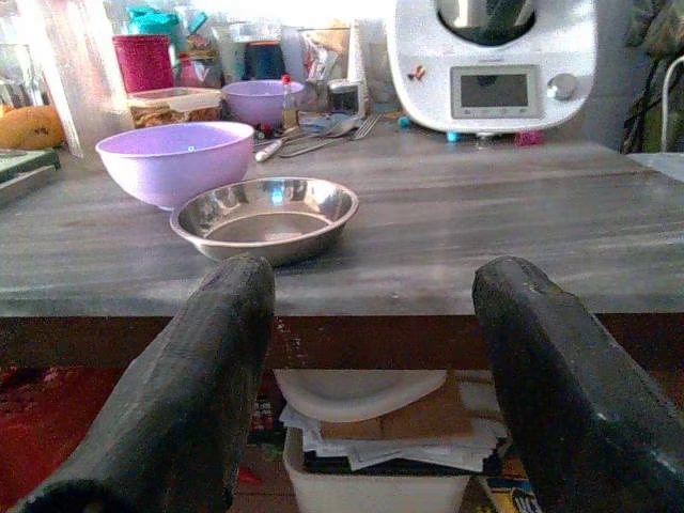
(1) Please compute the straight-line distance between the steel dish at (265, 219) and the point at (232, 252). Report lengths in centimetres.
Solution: 7.2 centimetres
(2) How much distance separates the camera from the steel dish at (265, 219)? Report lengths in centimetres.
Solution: 36.1 centimetres
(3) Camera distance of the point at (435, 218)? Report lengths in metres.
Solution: 0.377 metres
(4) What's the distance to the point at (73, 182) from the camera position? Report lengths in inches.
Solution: 20.6 inches
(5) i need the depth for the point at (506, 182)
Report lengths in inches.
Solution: 18.1 inches
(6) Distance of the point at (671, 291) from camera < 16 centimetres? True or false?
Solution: false
